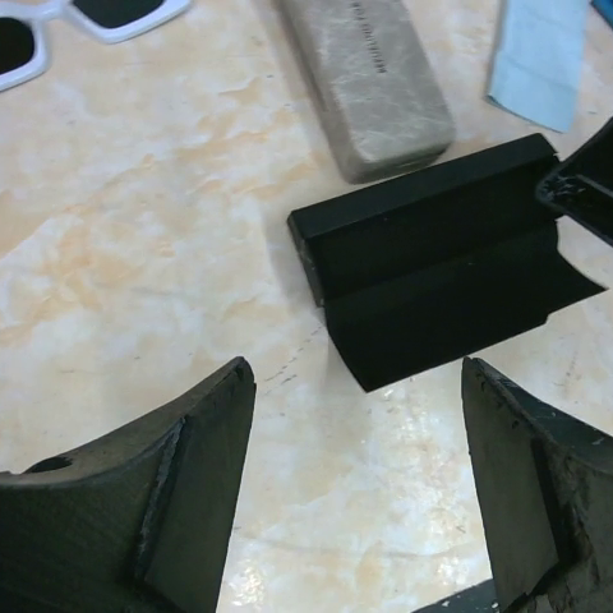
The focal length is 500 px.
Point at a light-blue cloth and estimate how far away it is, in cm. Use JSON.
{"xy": [537, 64], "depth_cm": 35.4}
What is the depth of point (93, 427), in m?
0.24
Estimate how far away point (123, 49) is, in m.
0.28
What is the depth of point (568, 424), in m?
0.09
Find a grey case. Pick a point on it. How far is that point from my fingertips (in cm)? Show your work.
Where the fingertips would meet: pixel (358, 371), depth ≈ 14.9 cm
Grey case: pixel (387, 121), depth ≈ 27.4 cm
Ahead = object depth - fingertip depth = 27.4 - 14.9 = 12.5 cm
Right of the fingertips ≈ 1.7 cm
Down from the fingertips ≈ -12.1 cm
Straight-line distance = sqrt(ahead^2 + right^2 + down^2) = sqrt(12.5^2 + 1.7^2 + (-12.1)^2) = 17.5 cm
